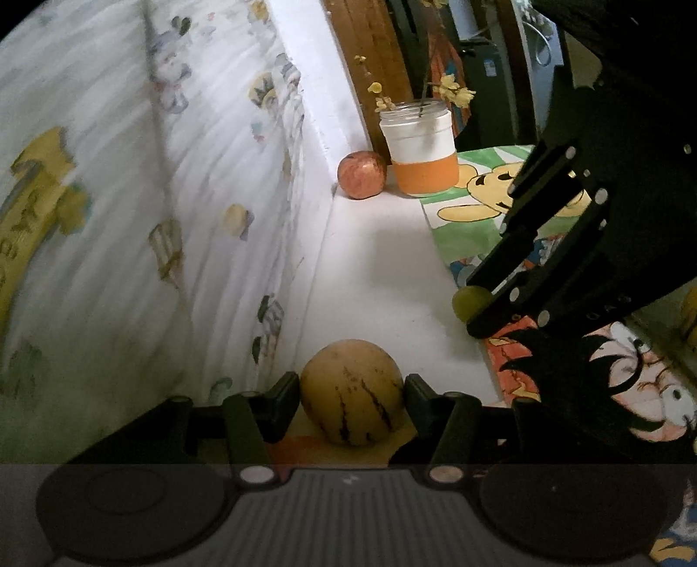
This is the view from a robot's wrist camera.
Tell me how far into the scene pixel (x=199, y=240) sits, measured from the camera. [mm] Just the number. 115
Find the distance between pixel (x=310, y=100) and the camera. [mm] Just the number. 381
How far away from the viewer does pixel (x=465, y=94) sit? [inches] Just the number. 9.0
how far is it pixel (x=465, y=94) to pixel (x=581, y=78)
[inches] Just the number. 55.1
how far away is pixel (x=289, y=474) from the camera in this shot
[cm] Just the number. 5.7
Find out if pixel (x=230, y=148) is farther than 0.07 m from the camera Yep
